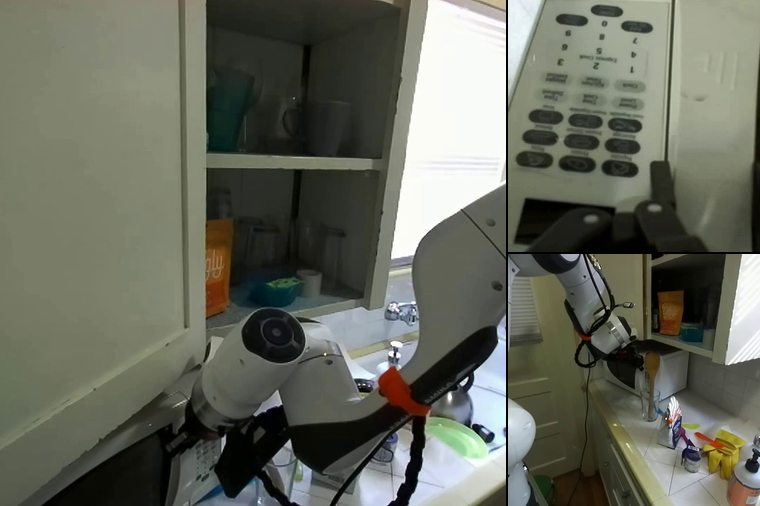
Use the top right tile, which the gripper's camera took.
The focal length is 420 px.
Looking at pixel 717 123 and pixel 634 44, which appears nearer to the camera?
pixel 717 123

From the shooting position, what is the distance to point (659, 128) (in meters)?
0.203

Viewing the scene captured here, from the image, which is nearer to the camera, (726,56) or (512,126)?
(512,126)

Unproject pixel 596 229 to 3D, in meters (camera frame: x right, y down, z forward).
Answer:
(-0.010, 0.028, 0.114)

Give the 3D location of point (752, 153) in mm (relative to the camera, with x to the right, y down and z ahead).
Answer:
(55, 13, 196)

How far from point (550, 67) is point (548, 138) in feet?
0.150

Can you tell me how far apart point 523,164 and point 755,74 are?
127 mm

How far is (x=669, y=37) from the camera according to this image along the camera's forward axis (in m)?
0.246

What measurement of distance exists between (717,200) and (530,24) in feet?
0.773

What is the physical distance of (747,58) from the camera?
0.758ft

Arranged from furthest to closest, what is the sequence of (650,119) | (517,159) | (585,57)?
(585,57), (650,119), (517,159)

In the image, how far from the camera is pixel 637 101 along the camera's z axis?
0.213m

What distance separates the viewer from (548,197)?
0.177 metres

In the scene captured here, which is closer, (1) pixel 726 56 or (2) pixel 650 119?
(2) pixel 650 119

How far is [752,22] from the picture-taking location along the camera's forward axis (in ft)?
0.819

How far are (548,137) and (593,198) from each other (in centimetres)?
3.7

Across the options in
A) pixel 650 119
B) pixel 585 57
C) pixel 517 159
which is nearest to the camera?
pixel 517 159

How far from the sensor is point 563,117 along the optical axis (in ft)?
0.666

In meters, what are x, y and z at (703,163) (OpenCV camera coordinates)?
(0.031, 0.017, 0.191)

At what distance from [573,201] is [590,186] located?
0.010 meters

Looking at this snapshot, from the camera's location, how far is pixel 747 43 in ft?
0.783

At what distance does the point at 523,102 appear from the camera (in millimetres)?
206
